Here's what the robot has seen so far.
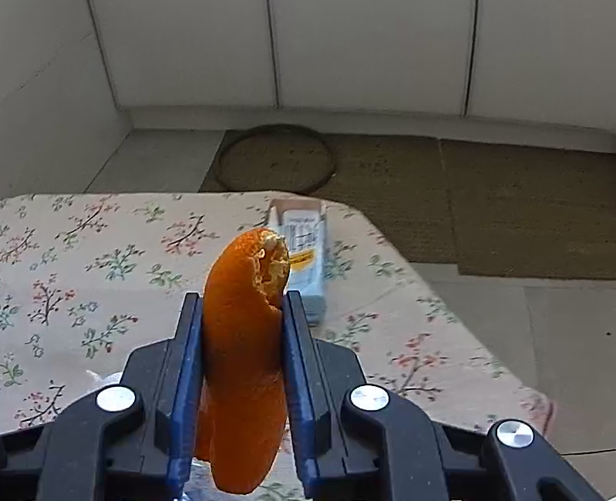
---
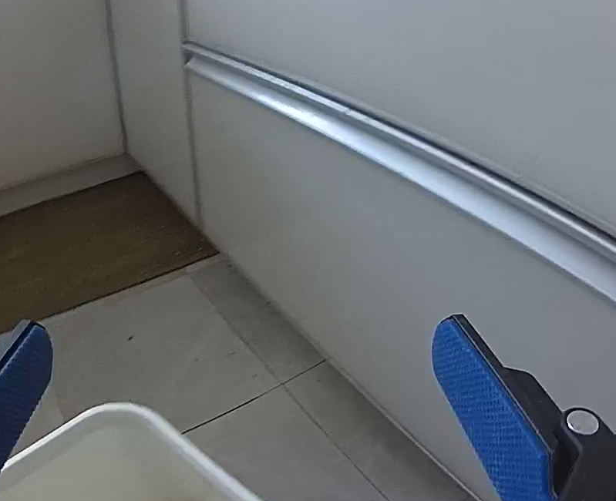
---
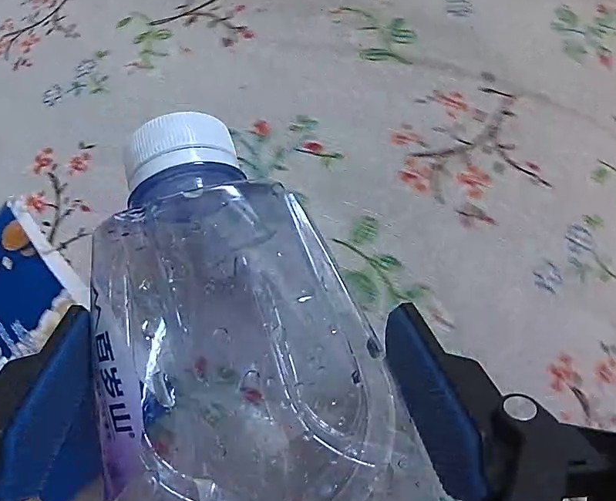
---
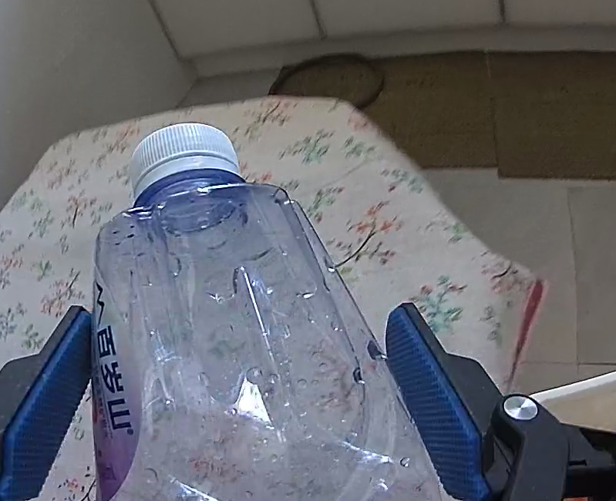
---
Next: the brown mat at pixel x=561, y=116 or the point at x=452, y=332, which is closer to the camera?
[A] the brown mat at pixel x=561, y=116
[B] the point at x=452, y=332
B

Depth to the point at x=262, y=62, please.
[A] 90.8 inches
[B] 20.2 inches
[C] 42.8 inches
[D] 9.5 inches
C

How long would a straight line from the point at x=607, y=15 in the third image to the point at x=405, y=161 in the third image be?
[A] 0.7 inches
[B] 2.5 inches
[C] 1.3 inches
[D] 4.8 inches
D

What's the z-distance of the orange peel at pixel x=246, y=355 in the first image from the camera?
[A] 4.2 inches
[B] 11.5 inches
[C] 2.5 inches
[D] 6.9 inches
A

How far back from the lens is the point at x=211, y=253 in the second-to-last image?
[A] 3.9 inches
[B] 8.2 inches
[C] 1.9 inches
A

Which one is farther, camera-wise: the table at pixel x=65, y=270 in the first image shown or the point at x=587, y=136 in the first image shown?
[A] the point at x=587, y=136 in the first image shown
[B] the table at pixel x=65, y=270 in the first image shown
A

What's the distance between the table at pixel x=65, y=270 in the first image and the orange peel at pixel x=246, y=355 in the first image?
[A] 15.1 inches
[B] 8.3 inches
A

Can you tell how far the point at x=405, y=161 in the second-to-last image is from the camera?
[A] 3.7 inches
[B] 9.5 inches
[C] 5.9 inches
C

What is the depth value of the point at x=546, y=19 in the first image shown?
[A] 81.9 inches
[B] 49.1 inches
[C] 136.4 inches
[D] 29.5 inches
D

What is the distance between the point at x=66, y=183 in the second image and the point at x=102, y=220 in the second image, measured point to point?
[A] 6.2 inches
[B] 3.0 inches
A

